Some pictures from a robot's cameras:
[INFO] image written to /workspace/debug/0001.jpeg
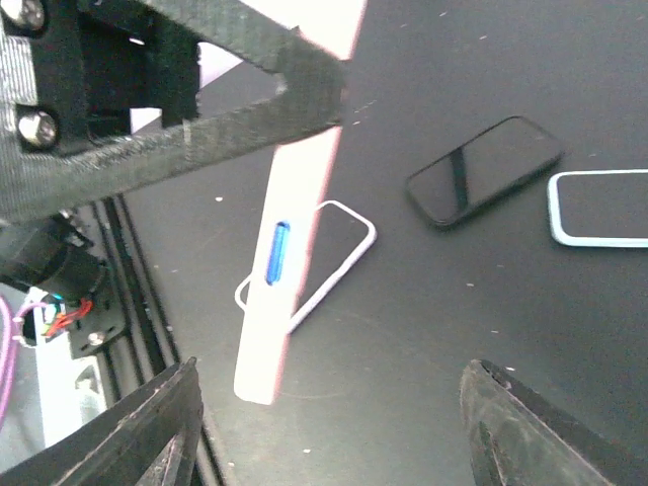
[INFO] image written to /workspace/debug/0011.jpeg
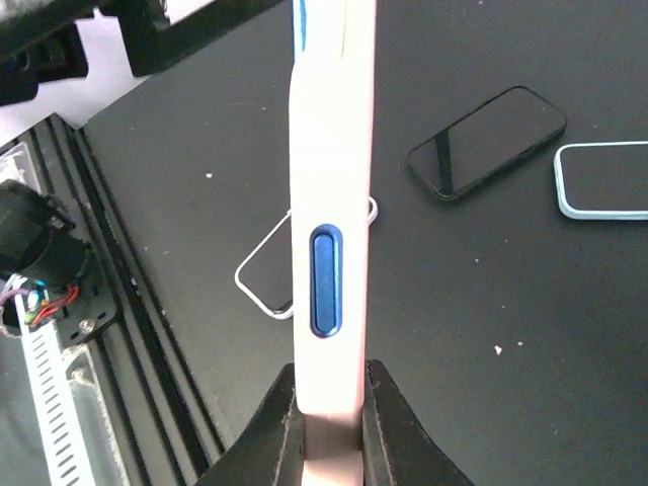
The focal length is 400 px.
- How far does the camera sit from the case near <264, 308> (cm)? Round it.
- Around 37 cm
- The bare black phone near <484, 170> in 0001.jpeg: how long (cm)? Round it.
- Around 16 cm
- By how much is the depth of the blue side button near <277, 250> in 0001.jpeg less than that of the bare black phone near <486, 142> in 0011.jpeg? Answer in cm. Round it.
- 28 cm
